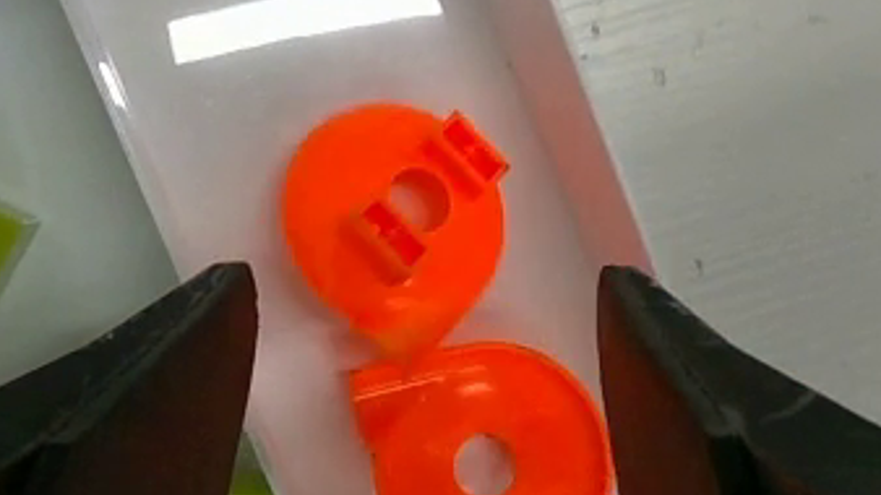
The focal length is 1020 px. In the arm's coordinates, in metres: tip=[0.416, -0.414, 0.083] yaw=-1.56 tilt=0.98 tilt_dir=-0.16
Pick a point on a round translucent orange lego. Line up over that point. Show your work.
Round translucent orange lego: pixel (389, 188)
Spot straight below the gripper: (389, 277)
Gap right in the picture ≈ 0.000 m
Gap up in the picture ≈ 0.017 m
Picture right, in the arm's axes = (cos(yaw), sin(yaw)) = (cos(-1.56), sin(-1.56)) = (0.011, -1.000)
Picture up, in the arm's axes = (-sin(yaw), cos(yaw)) = (1.000, 0.011)
Move = gap right × picture right + gap up × picture up = 0.000 × (0.011, -1.000) + 0.017 × (1.000, 0.011) = (0.017, 0.000) m
New position = tip + move = (0.416, -0.414) + (0.017, 0.000) = (0.433, -0.414) m
Length of the move = √(0.017² + 0.000²) = 0.017 m
Lined up before the move (within 0.02 m)? 0.017 < 0.02, so yes
